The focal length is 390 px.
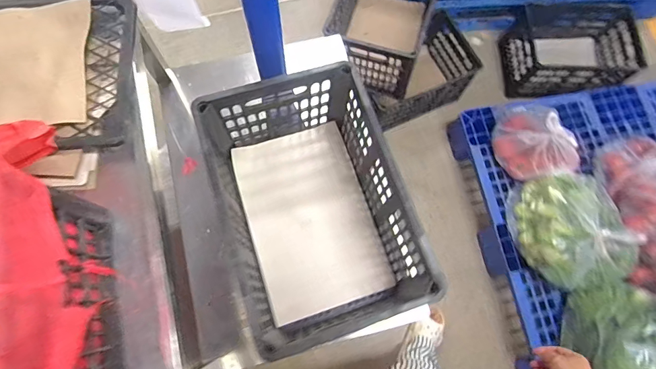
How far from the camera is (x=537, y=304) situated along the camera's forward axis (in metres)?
1.21

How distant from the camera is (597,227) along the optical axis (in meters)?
1.09

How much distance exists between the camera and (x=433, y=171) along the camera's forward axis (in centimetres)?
149.1

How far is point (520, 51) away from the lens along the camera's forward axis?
150.1 centimetres

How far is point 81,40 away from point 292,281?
558 millimetres

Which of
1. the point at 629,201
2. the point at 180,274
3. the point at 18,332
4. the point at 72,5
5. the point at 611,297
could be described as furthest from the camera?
the point at 629,201

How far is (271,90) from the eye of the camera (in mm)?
671

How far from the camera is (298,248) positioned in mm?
780

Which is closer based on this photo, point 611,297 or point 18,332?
point 18,332

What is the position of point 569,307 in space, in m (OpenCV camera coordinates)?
(0.739, 0.376, 1.184)

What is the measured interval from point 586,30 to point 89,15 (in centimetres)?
179.8

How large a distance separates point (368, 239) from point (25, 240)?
21.90 inches

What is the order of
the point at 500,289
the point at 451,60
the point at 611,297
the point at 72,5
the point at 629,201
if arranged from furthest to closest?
the point at 451,60 → the point at 500,289 → the point at 629,201 → the point at 611,297 → the point at 72,5

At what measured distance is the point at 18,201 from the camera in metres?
0.39

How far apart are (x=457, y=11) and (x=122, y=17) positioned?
4.657ft

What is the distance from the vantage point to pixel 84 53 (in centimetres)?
62.9

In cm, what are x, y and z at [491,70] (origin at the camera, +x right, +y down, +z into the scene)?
(68.8, -48.0, 162.8)

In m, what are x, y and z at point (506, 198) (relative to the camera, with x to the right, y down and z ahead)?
(0.601, 0.046, 1.299)

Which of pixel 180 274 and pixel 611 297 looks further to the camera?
pixel 611 297

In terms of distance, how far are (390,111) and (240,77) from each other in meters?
0.57

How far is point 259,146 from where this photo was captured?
83.1 centimetres

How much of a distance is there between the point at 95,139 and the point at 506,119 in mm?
1260

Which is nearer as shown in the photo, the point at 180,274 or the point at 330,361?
the point at 180,274
